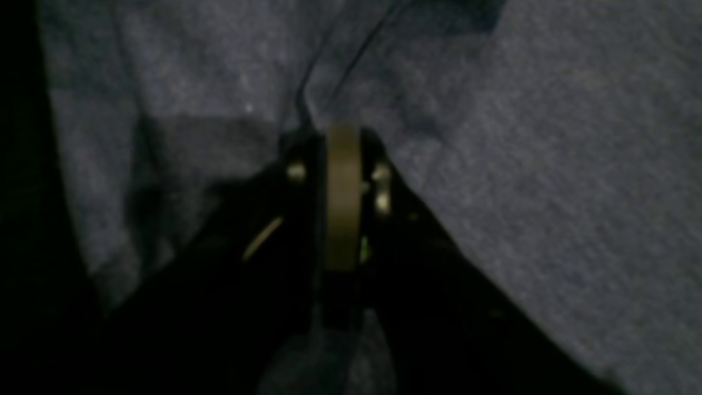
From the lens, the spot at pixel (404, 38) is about one hundred twenty-six millimetres away.
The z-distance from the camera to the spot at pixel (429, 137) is one hundred seventeen millimetres.
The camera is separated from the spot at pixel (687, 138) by one hundred twenty-one millimetres.
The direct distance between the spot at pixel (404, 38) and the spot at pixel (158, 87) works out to seventy-three millimetres.
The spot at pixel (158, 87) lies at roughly one hundred sixteen millimetres from the camera.
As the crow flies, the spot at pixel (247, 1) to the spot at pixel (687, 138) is one hundred thirty-four millimetres.
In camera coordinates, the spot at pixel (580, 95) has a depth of one hundred twenty-two millimetres.
